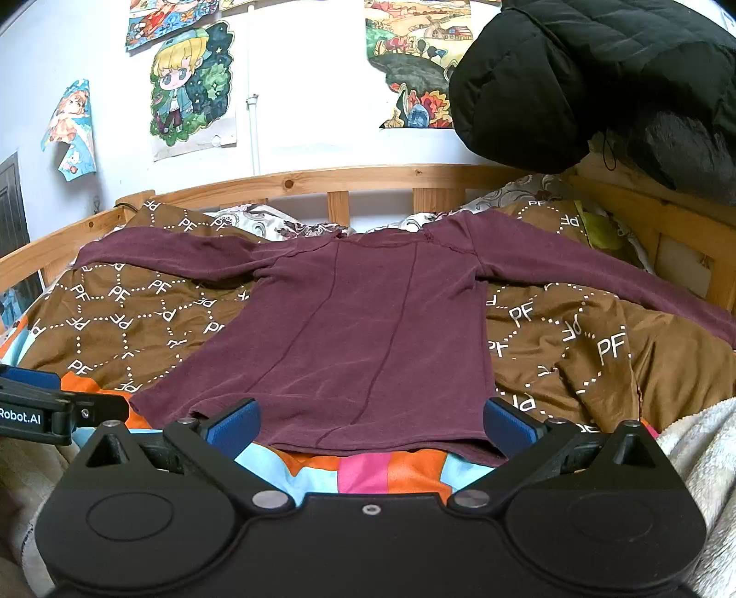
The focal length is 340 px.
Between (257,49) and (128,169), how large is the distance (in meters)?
0.468

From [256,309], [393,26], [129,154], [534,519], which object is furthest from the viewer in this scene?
[129,154]

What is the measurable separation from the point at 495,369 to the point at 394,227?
429 millimetres

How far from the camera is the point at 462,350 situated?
36.8 cm

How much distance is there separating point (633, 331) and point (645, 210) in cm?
31.2

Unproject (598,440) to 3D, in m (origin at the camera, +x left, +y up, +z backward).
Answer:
(-0.061, -0.033, -0.074)

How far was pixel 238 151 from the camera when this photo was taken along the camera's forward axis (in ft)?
2.324

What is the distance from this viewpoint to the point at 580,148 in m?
0.413

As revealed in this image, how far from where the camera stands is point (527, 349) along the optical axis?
13.84 inches

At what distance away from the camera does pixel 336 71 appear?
633mm

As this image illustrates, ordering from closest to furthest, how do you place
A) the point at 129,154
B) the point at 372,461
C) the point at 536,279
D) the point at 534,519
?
1. the point at 534,519
2. the point at 372,461
3. the point at 536,279
4. the point at 129,154

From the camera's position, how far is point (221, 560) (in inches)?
1.48

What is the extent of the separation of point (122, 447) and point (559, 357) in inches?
14.85

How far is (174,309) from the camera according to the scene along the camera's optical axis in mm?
459

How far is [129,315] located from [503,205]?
0.663m

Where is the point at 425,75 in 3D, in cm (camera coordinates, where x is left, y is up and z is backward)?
(-11.9, 55.2, -63.5)

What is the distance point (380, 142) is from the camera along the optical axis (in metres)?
0.711

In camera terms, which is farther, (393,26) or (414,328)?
(393,26)

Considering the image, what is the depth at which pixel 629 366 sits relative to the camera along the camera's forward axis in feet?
0.747

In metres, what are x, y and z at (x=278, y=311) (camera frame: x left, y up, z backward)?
(0.134, 0.009, -0.473)

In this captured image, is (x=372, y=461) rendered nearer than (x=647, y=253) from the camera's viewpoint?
Yes

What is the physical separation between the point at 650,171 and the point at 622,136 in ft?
0.248

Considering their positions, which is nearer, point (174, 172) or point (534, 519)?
point (534, 519)
